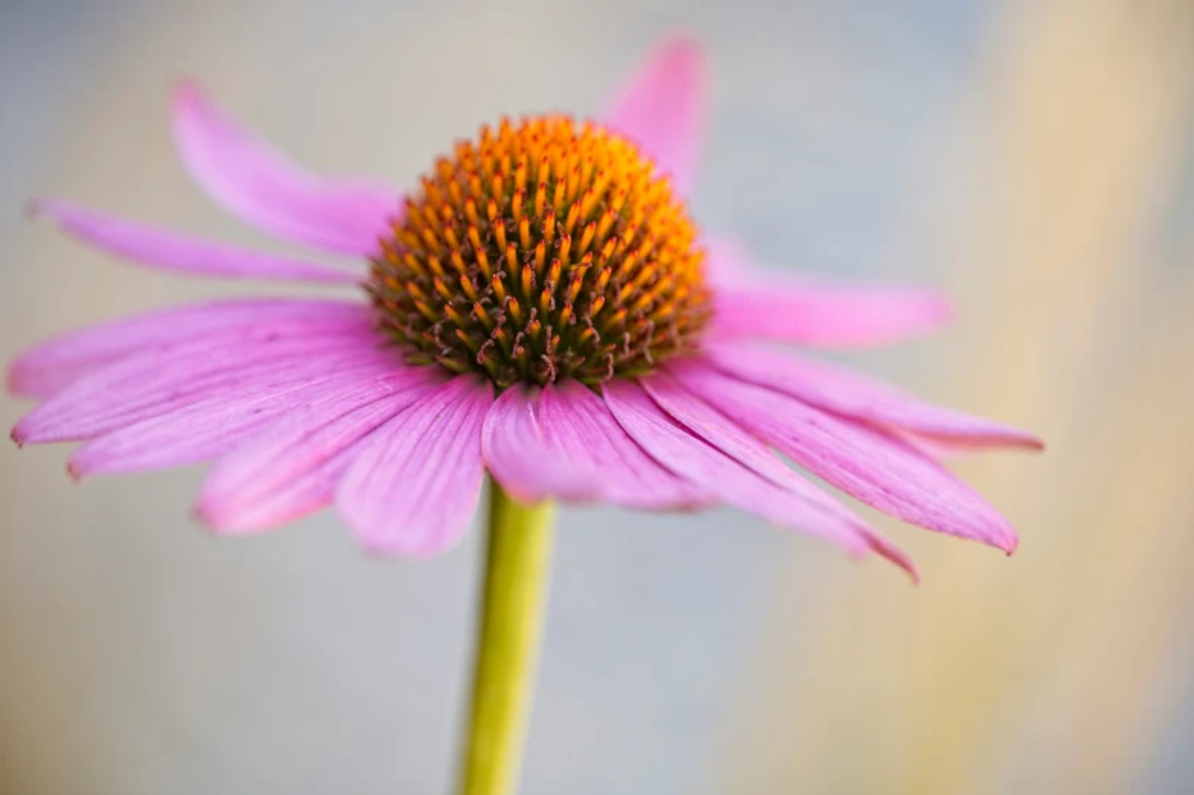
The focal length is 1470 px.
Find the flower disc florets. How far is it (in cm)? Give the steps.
Position in the image: (544, 259)
Opposite edges: (373, 262), (702, 256)
Apparent size = √((702 - 373)² + (262 - 256)²) = 329 px
Physical size ≈ 3.1 cm
Distance from the camera = focal length × physical size / apparent size = 1470 × 3.1 / 329 = 13.9 cm
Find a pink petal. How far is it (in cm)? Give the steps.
Position in the image: (192, 379)
Opposite edges: (15, 425), (375, 340)
Apparent size = √((375 - 15)² + (425 - 340)²) = 370 px
Physical size ≈ 3.2 cm
Distance from the camera = focal length × physical size / apparent size = 1470 × 3.2 / 370 = 12.7 cm
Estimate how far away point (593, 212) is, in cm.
14.4
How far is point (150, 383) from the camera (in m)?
0.128
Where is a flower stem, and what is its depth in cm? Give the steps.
Position in the image: (506, 641)
Opposite edges: (488, 794), (521, 504)
Apparent size = √((521 - 488)² + (794 - 504)²) = 292 px
Physical size ≈ 2.6 cm
Distance from the camera = focal length × physical size / apparent size = 1470 × 2.6 / 292 = 13.1 cm
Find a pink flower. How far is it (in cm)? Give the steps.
Position in the image: (504, 344)
Opposite edges: (17, 360), (1037, 443)
Apparent size = √((1037 - 17)² + (443 - 360)²) = 1023 px
Physical size ≈ 9.5 cm
Distance from the camera = focal length × physical size / apparent size = 1470 × 9.5 / 1023 = 13.7 cm
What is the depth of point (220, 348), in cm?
13.5
